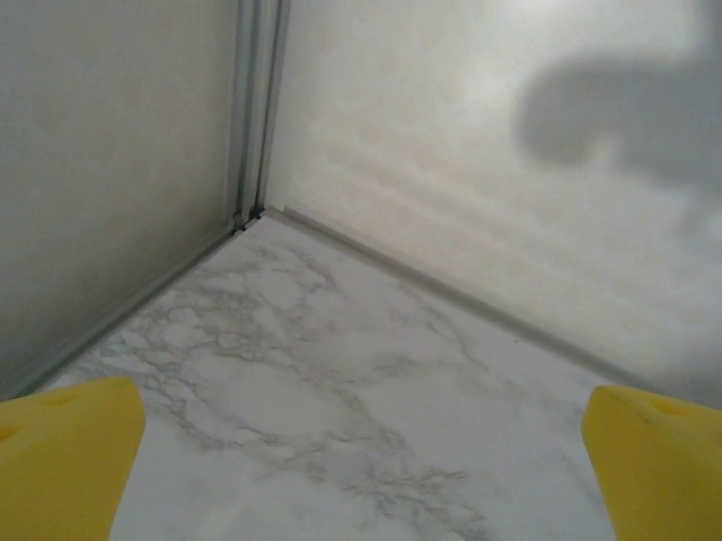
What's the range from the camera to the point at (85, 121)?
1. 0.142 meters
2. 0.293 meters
2.
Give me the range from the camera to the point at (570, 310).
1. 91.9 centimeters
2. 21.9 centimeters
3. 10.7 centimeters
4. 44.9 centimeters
4.
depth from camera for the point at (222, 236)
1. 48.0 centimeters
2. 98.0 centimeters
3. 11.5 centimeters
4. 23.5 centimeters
1.
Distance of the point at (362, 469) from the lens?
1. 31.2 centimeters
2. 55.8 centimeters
1.
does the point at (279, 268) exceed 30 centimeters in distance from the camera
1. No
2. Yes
2.
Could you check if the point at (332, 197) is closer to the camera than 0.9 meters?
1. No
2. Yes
2.
